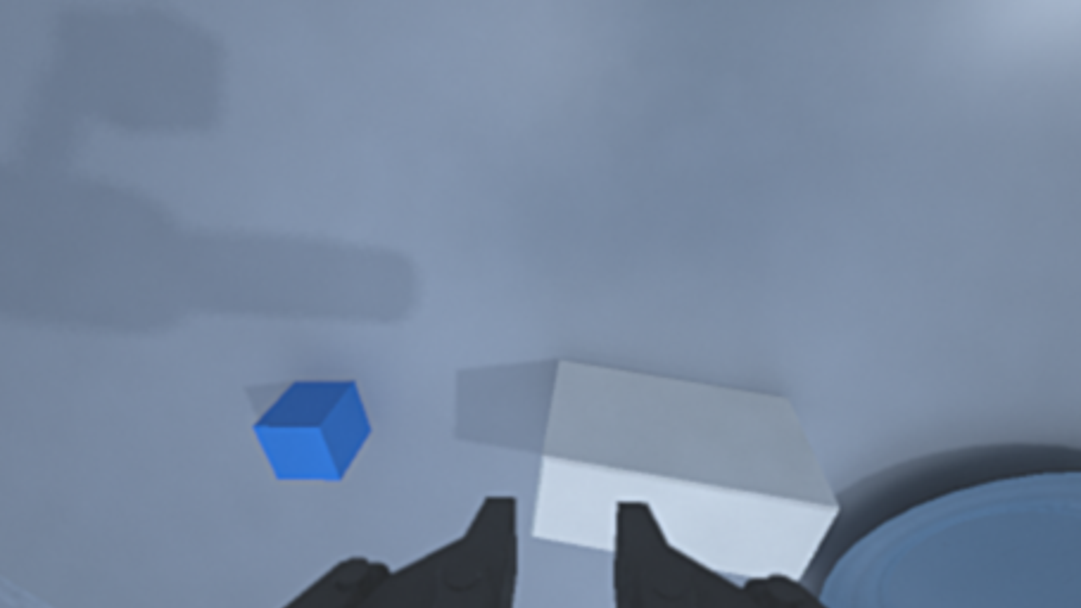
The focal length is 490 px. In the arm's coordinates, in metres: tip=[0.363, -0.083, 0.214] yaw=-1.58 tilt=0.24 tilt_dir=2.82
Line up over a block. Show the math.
Block: at (687, 464)
Going straight down, the gripper lands at: (594, 270)
Offset right in the picture ≈ 0.035 m
Offset up in the picture ≈ -0.048 m
Picture right, in the arm's axes = (cos(yaw), sin(yaw)) = (cos(-1.58), sin(-1.58)) = (-0.009, -1.000)
Picture up, in the arm's axes = (-sin(yaw), cos(yaw)) = (1.000, -0.009)
Move = offset right · picture right + offset up · picture up = 0.035 · (-0.009, -1.000) + (-0.048) · (1.000, -0.009) = (-0.048, -0.035) m
Target = tip + move = (0.363, -0.083) + (-0.048, -0.035) = (0.315, -0.118) m
Distance to move = √((-0.048)² + (-0.035)²) = 0.059 m
Lined up before the move (within 0.02 m)? 0.059 ≥ 0.02, so no
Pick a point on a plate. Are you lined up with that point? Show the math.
Plate: at (1015, 590)
Going straight down, the gripper lands at: (594, 270)
Offset right in the picture ≈ 0.208 m
Offset up in the picture ≈ -0.154 m
Picture right, in the arm's axes = (cos(yaw), sin(yaw)) = (cos(-1.58), sin(-1.58)) = (-0.009, -1.000)
Picture up, in the arm's axes = (-sin(yaw), cos(yaw)) = (1.000, -0.009)
Move = offset right · picture right + offset up · picture up = 0.208 · (-0.009, -1.000) + (-0.154) · (1.000, -0.009) = (-0.156, -0.207) m
Target = tip + move = (0.363, -0.083) + (-0.156, -0.207) = (0.207, -0.290) m
Distance to move = √((-0.156)² + (-0.207)²) = 0.259 m
Lined up (within 0.02 m)? 0.259 ≥ 0.02, so no
